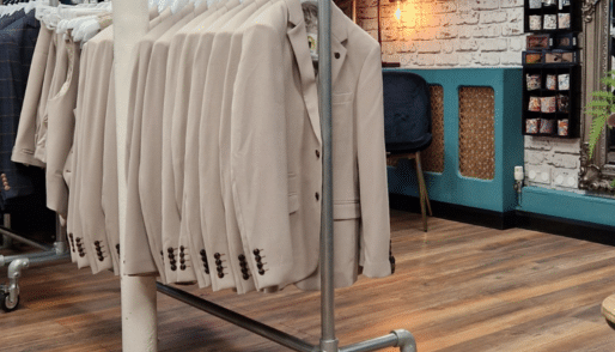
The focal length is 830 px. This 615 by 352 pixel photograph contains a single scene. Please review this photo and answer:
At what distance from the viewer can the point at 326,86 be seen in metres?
2.09

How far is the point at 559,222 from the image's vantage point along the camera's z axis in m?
4.58

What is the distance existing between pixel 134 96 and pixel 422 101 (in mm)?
2895

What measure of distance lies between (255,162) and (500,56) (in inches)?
129

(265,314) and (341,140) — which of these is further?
(265,314)

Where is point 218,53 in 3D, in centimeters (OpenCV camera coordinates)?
(-22, -31, 206)

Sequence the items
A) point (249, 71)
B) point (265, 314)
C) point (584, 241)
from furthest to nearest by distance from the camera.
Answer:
point (584, 241), point (265, 314), point (249, 71)

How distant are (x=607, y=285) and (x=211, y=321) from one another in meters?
1.69

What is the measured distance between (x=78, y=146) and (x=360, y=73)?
37.0 inches

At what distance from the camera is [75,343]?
2851 mm

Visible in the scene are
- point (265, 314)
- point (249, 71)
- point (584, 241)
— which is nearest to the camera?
point (249, 71)

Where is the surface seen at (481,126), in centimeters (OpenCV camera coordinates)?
(103, -29, 490)

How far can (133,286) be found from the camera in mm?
2507

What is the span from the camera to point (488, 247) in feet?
14.2

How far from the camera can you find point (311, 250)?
7.13 feet

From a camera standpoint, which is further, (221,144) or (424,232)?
(424,232)

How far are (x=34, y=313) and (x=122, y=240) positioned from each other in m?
1.08

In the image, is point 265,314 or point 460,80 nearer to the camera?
point 265,314

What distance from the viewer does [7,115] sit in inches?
124

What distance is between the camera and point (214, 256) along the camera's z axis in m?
2.07

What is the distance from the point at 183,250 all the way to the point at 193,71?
46cm

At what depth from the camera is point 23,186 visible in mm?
3110

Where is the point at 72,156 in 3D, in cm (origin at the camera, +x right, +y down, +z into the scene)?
(-74, -6, 261)
